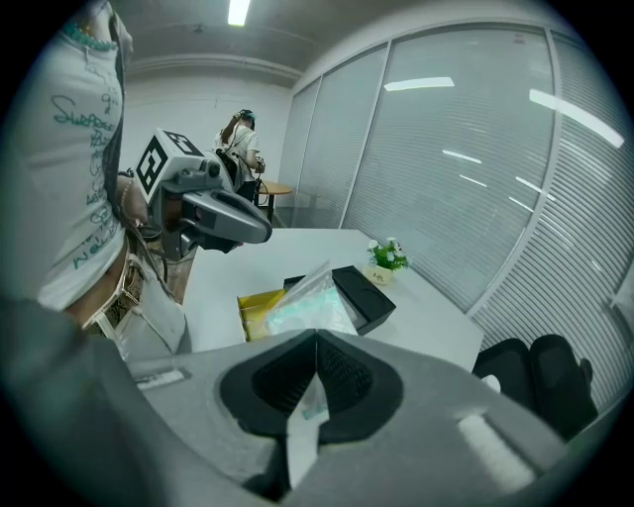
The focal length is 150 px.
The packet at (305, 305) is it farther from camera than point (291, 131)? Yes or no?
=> no
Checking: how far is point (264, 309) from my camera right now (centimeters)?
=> Its depth is about 37.5 centimeters.
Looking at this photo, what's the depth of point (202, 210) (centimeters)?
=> Maybe 13.2 centimeters.
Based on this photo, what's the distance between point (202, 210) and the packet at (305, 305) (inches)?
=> Roughly 5.7 inches in a straight line.
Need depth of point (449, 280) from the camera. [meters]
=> Approximately 0.627 meters.
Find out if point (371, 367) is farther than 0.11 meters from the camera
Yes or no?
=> no
